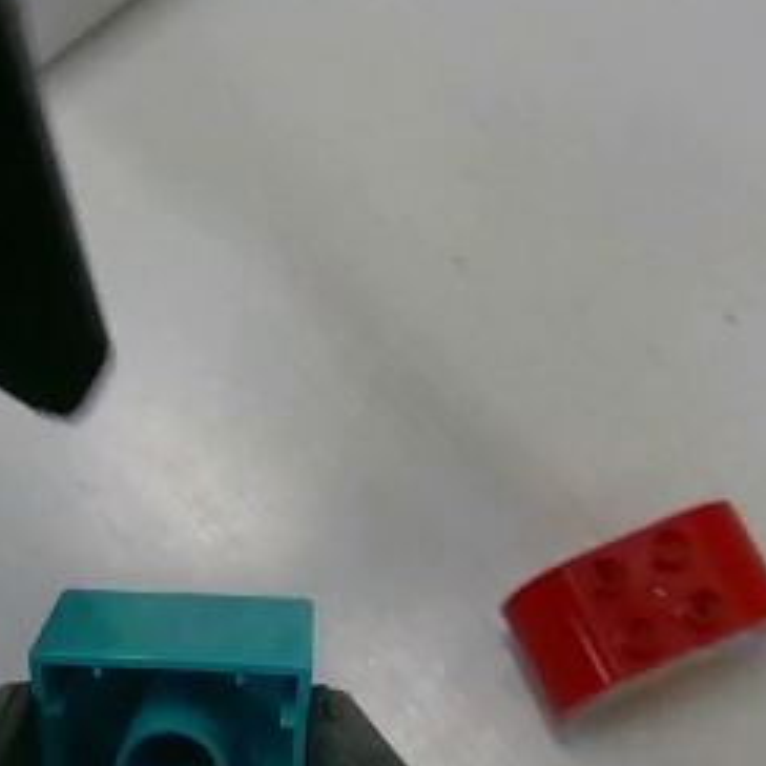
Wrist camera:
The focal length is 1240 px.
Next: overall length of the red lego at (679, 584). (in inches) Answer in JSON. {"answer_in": 2.3}
